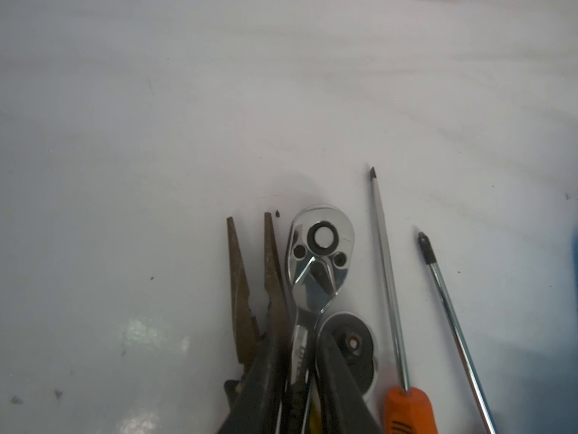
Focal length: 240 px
Depth estimate for point (107, 94), please. Use cm. Round it.
12 cm
Q: distance between point (73, 147) and the chrome ratchet seen at (318, 244), in cm? Round it.
12 cm
How far into the scene is point (477, 397), counting from the camera, in cm? Round it.
12 cm
Measure point (447, 264) to point (107, 94), straight line. Use cm. Round it.
19 cm
What's the distance to the chrome ratchet seen at (318, 244) from the camera position, in cm? Round it.
10 cm
